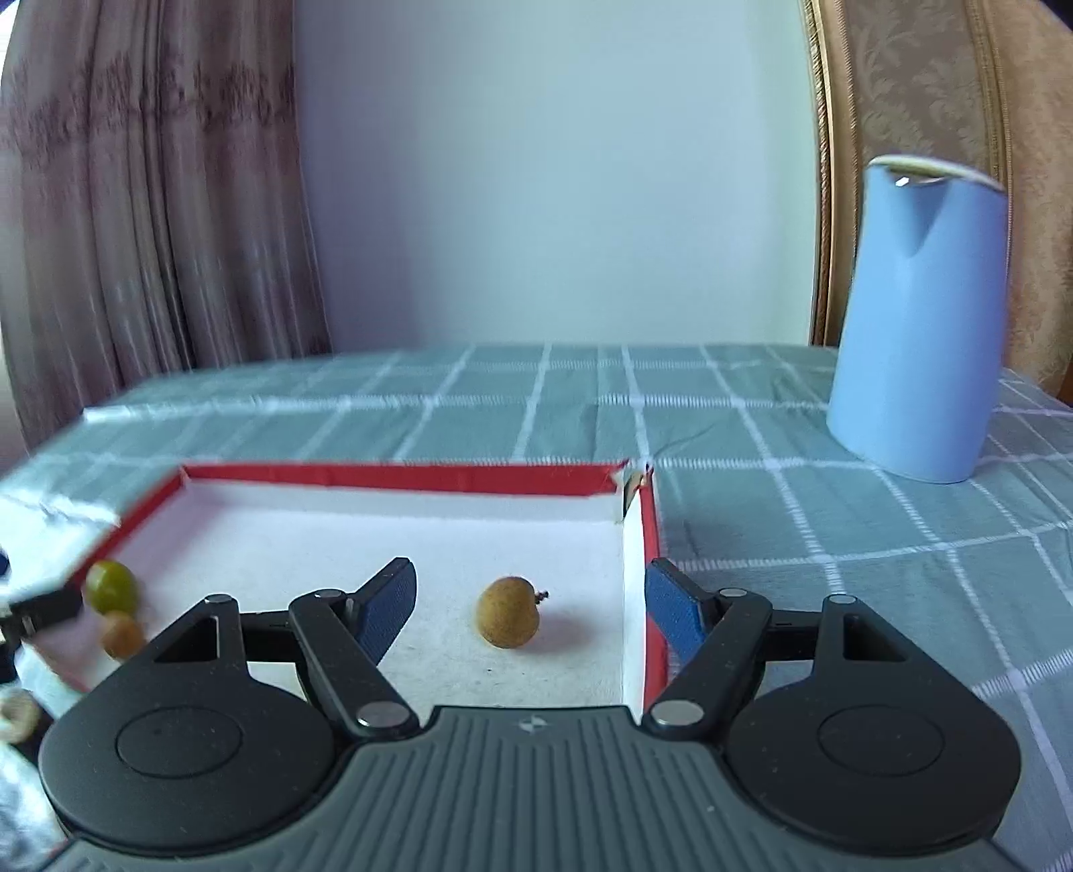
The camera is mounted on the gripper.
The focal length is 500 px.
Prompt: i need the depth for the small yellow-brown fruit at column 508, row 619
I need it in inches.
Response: Roughly 7.8 inches

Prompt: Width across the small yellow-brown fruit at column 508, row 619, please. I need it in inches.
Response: Roughly 1.1 inches

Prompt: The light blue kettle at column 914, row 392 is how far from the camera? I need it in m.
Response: Roughly 0.281 meters

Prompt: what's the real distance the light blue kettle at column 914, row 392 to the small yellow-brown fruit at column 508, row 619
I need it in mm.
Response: Roughly 316 millimeters

